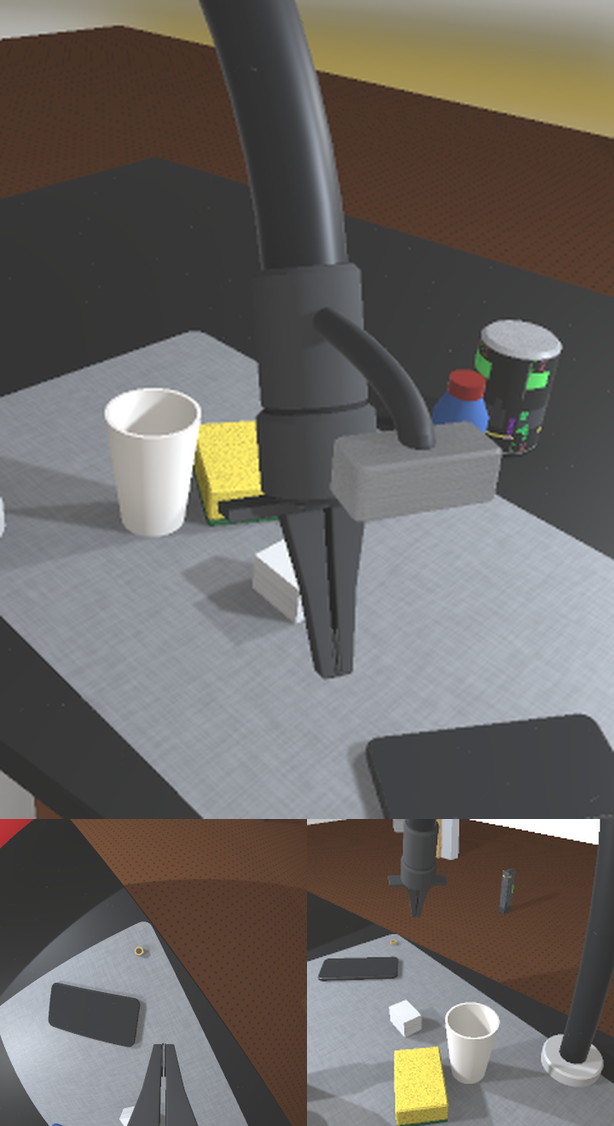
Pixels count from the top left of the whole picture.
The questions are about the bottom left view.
Work out where to send the fingers, relative to themselves, to reach the nut. Answer in a sentence. In gripper coordinates, the offset from the fingertips to the nut is 3.8 centimetres left, 5.4 centimetres up and 15.0 centimetres forward.
Sideways move to line up with the phone, please. Answer in a sentence. To be in line with the phone, the fingertips should slide 10.8 centimetres left.
How far ahead of your fingertips is the phone, counting only the way the gripper faces? Answer in a sentence. The phone lies ahead of the gripper tips, along the gripper axis, by 10.6 centimetres.
